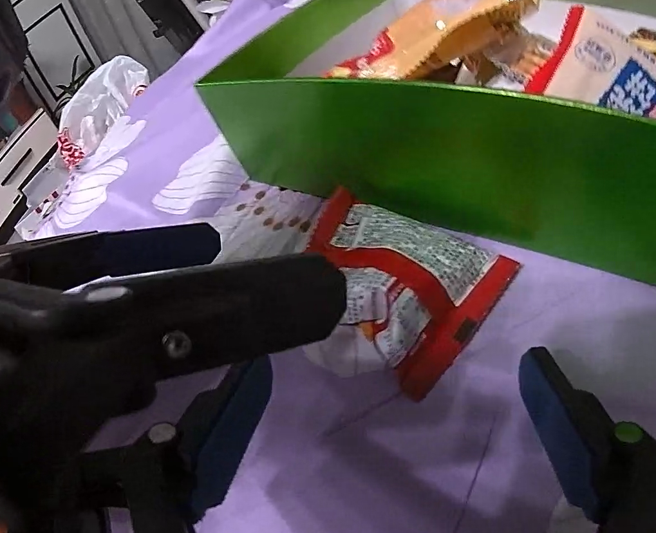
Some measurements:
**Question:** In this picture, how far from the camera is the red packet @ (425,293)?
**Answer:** 13.0 cm, roughly.

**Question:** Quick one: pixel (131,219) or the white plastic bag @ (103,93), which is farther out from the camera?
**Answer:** The farther one is the white plastic bag @ (103,93).

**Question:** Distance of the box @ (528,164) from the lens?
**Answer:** I'd estimate 10.7 cm.

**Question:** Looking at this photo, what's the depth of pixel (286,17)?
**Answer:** The camera is 20.9 cm from pixel (286,17).

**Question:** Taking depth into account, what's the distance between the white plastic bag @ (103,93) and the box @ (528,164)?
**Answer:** 80.6 cm

